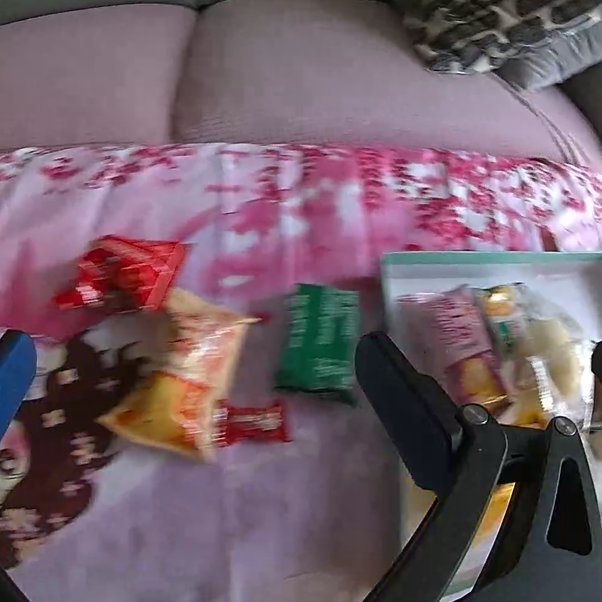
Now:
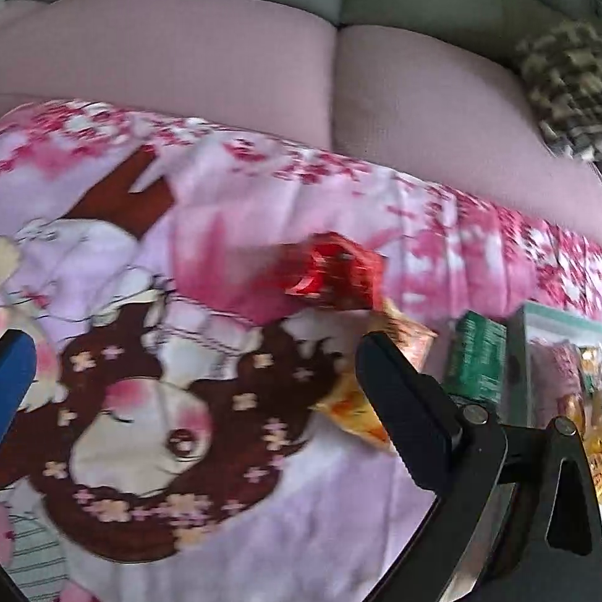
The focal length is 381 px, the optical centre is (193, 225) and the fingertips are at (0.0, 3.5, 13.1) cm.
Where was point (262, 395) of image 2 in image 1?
[69, 411]
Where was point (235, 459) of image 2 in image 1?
[51, 474]
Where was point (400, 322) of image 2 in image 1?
[186, 317]
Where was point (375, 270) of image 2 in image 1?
[161, 264]
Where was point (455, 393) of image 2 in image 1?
[285, 386]
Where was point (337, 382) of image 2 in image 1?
[129, 391]
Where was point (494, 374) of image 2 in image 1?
[339, 354]
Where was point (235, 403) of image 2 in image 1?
[45, 421]
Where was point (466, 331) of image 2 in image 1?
[296, 309]
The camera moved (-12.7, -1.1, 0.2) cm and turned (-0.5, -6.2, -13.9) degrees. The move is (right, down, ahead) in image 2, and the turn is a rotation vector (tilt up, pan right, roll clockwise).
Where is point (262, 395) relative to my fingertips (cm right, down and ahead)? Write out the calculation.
In image 1: (69, 411)
Lens distortion: too large to triangulate
Depth ≈ 22.3 cm
Right of the camera ≈ 4.4 cm
Down from the camera ≈ 10.9 cm
Offset = (right, down, depth) - fingertips = (4.4, 10.9, 22.3) - (0.0, 3.5, 13.1) = (4.4, 7.4, 9.2) cm
Would the fingertips close on that exact spot? no
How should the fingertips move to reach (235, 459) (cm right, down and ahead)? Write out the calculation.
In image 1: (51, 474)
Lens distortion: too large to triangulate
Depth ≈ 19.7 cm
Right of the camera ≈ 2.5 cm
Down from the camera ≈ 14.1 cm
Offset = (right, down, depth) - fingertips = (2.5, 14.1, 19.7) - (0.0, 3.5, 13.1) = (2.5, 10.6, 6.6) cm
Would the fingertips close on that exact spot? no
